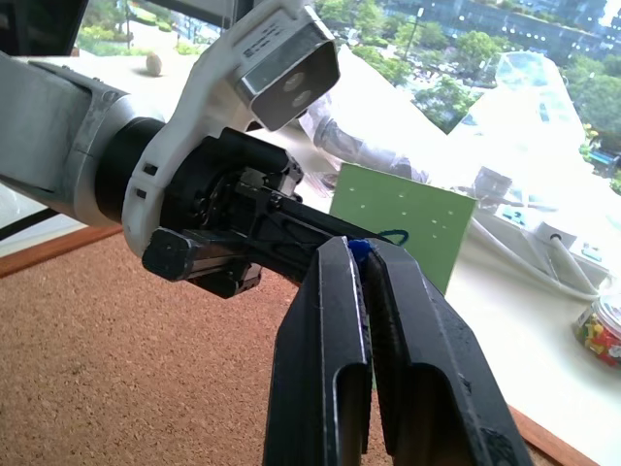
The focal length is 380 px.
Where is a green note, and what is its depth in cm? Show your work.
Pixel: (375, 201)
Endpoints: (332, 204), (459, 246)
Size in pixels = sqrt((459 - 332)**2 + (246 - 204)**2) = 134 px
Real size ~ 5.0 cm
Depth = focal length * real size / size in pixels = 380 * 5.0 / 134 = 14.2 cm
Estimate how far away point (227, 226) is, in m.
0.147
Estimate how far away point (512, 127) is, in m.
0.480
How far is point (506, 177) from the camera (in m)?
0.423
